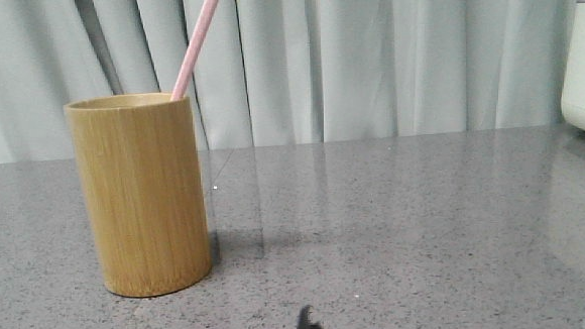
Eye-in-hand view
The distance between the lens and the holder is 32.2 cm.
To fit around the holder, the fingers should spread 7.7 cm.
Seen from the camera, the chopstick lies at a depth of 32.2 cm.
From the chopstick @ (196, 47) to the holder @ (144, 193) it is 9.9 cm.
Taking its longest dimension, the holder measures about 15.0 cm.
